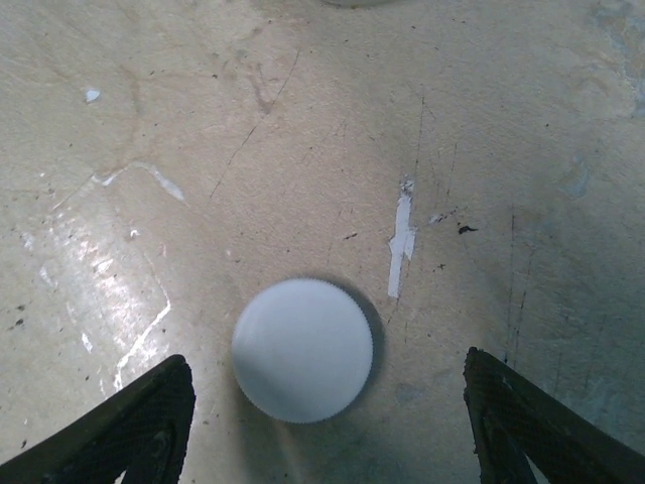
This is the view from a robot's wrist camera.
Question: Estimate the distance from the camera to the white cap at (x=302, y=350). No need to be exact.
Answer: 5 inches

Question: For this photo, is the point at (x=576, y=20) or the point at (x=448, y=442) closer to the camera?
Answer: The point at (x=448, y=442)

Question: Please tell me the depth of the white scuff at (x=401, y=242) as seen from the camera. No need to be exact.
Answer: 5 inches

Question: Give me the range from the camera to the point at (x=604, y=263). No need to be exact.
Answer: 5 inches

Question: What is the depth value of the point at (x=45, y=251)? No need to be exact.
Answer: 5 inches

